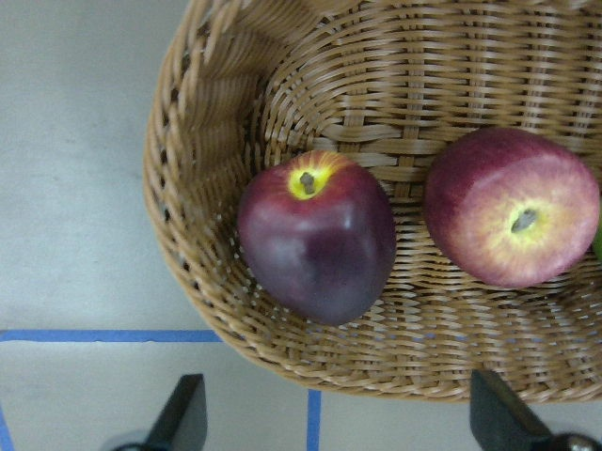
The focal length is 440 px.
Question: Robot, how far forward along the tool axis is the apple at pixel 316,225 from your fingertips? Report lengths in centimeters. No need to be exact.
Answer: Looks like 3 cm.

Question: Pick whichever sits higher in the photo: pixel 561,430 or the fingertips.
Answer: In the photo, the fingertips appear higher than pixel 561,430.

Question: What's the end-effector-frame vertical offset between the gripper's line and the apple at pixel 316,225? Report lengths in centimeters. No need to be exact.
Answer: 6 cm up.

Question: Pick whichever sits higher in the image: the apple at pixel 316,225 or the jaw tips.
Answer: The apple at pixel 316,225 is higher in the image.

